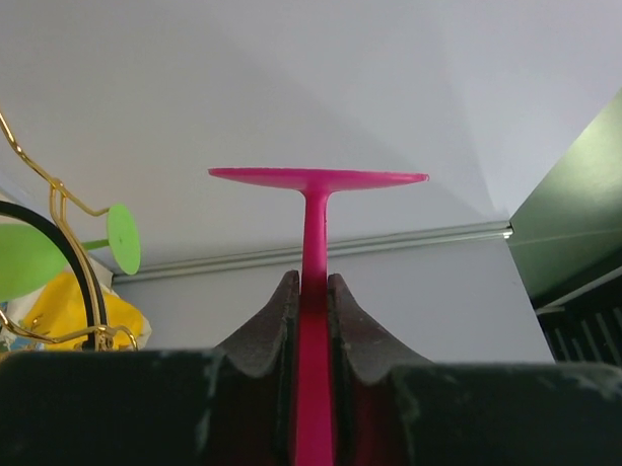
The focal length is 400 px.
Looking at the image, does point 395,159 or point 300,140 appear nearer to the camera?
point 300,140

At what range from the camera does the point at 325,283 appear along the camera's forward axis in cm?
13.0

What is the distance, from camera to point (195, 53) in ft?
1.480

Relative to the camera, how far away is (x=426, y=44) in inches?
18.61

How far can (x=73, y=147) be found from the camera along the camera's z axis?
56.2 centimetres

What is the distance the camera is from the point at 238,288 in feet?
3.057

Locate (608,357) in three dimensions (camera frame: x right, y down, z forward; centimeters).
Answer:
(173.6, 72.6, 228.6)

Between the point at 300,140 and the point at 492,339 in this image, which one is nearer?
the point at 300,140

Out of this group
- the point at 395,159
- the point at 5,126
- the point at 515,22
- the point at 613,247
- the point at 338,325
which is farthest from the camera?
the point at 613,247

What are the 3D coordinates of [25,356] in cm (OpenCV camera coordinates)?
(-2.5, 1.1, 3.5)

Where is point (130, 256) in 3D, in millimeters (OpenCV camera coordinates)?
(-189, 25, 415)

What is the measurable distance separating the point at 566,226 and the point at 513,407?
169.1 centimetres

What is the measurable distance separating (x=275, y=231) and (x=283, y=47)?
1.519 ft

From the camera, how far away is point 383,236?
94.4 cm

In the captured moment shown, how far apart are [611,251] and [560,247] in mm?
344

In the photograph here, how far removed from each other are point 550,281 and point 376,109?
1932 millimetres

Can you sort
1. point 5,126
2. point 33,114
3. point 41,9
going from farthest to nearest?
point 33,114, point 41,9, point 5,126

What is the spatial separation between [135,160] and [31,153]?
0.448 ft

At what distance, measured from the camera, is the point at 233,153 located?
61.8cm

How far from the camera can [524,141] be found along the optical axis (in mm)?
678

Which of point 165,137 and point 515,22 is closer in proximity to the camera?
point 515,22

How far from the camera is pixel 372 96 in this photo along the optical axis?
54.2cm

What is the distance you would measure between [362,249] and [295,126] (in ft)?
1.438
